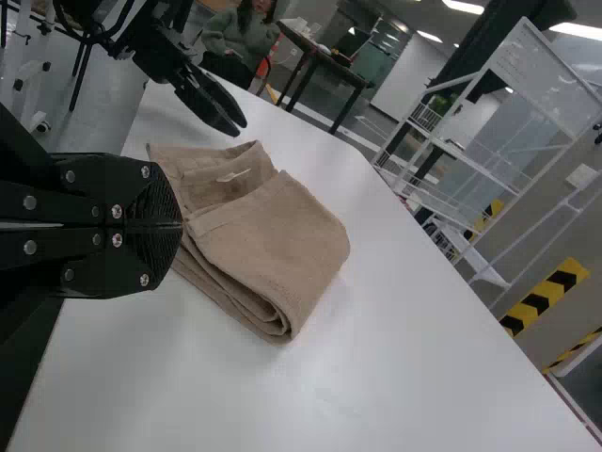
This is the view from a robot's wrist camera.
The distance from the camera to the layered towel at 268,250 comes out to 1.1 ft.
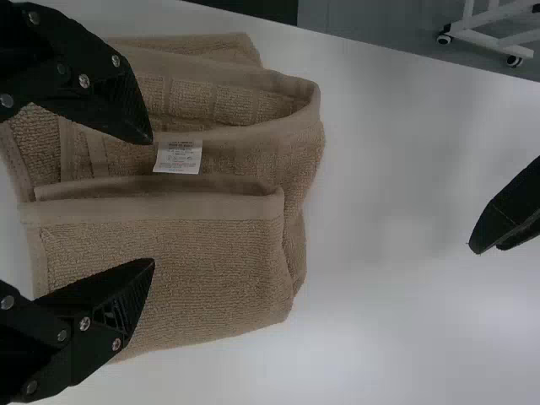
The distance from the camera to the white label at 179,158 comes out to 0.7 ft.
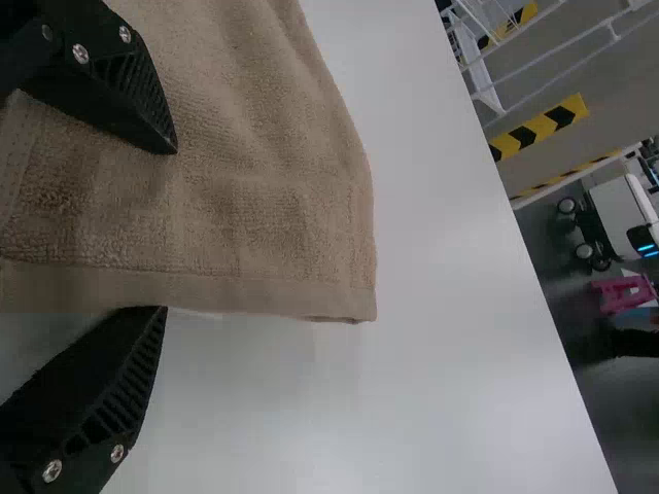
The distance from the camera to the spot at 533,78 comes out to 6.9 ft.
